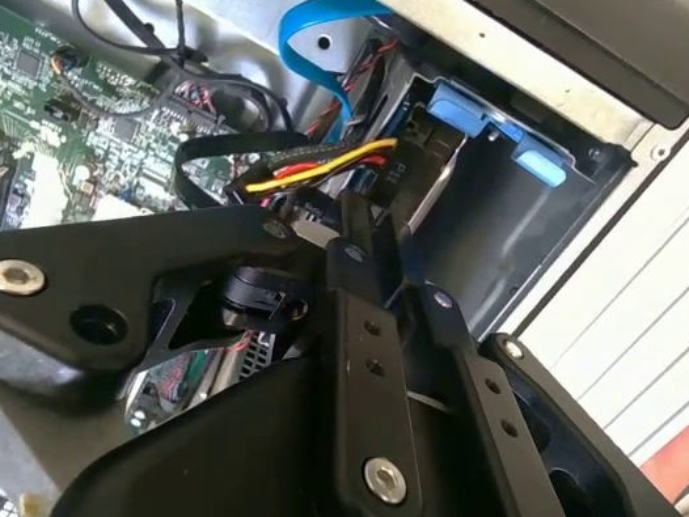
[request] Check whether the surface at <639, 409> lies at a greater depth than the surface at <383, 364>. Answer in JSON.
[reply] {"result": true}
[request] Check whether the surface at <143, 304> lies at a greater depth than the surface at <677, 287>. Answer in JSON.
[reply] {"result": false}
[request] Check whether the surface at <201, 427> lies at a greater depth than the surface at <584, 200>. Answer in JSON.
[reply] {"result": false}
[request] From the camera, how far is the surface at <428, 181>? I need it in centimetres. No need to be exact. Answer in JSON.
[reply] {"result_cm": 17}
